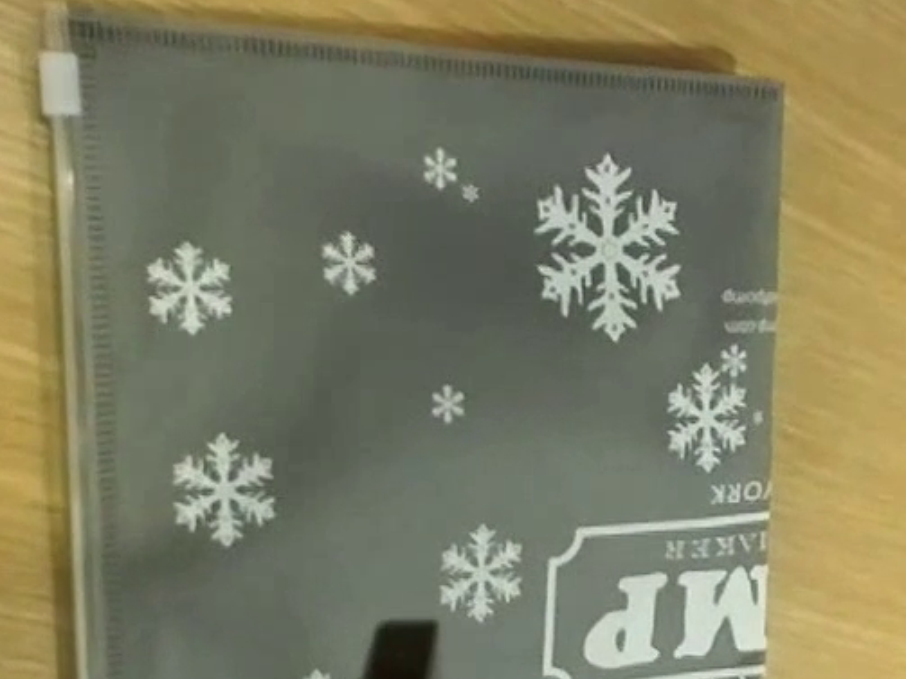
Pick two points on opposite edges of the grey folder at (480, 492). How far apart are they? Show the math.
Actual size ≈ 17.4 cm
Endpoints: (72, 481), (766, 501)
Size in pixels = √((766 - 72)² + (501 - 481)²) = 694 px
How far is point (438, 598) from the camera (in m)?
0.317
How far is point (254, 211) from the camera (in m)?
0.282
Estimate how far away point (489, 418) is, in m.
0.314
